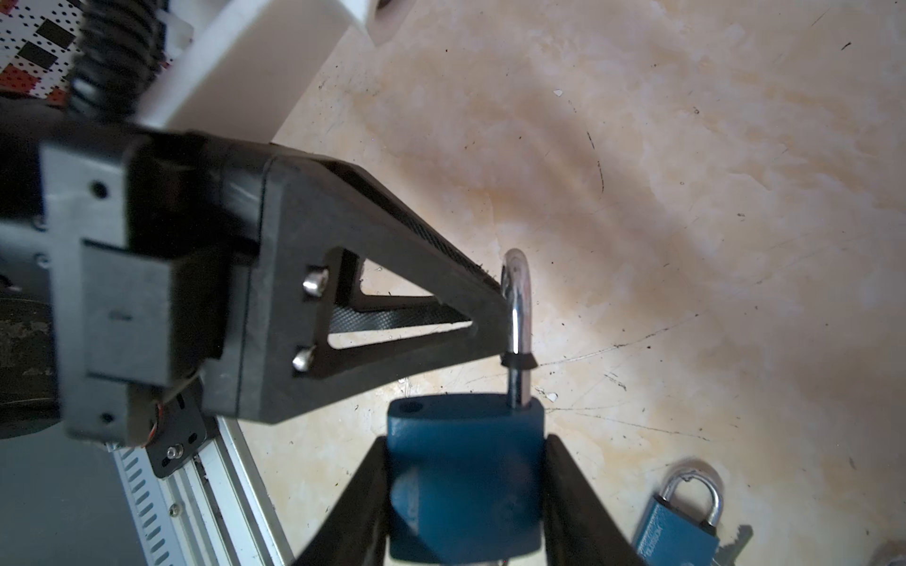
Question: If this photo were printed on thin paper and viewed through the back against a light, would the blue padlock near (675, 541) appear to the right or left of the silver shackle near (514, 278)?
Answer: left

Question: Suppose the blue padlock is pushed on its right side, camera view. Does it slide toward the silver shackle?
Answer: yes

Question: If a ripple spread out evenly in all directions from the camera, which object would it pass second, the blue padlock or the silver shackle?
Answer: the blue padlock

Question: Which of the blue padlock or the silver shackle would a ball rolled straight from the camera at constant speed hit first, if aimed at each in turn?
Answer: the silver shackle

